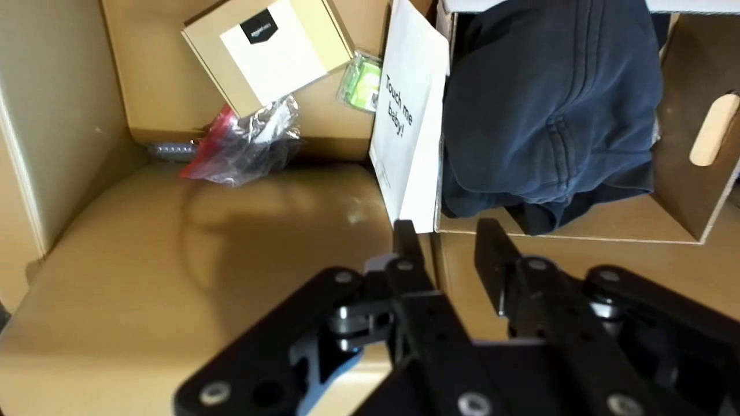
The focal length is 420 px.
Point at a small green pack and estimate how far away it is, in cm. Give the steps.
Pixel: (363, 84)
Opposite edges: (355, 108), (367, 54)
Size in pixels = √((367 − 355)² + (108 − 54)²) = 55 px
Real size ≈ 9.5 cm
Depth = focal length × real size / size in pixels = 420 × 9.5 / 55 = 72.5 cm
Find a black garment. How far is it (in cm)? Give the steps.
Pixel: (550, 98)
Opposite edges: (443, 104), (656, 124)
Size in pixels = √((656 − 443)² + (124 − 104)²) = 214 px
Real size ≈ 24.9 cm
Depth = focal length × real size / size in pixels = 420 × 24.9 / 214 = 48.9 cm
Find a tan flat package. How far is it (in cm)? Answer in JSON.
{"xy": [271, 51], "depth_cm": 69.9}
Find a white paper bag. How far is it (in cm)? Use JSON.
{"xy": [401, 109], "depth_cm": 63.5}
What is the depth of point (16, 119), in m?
0.56
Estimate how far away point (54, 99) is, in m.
0.64
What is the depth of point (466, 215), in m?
0.65
